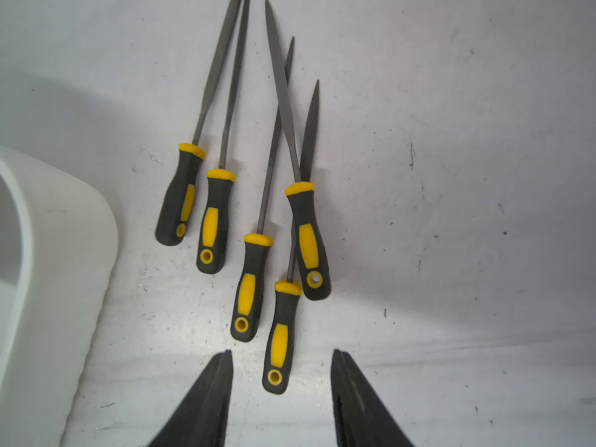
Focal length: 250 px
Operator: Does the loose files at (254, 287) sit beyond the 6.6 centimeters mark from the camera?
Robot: Yes
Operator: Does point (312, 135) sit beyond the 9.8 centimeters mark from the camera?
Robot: Yes
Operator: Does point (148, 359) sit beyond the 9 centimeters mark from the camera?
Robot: Yes
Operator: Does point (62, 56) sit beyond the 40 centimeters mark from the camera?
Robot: No
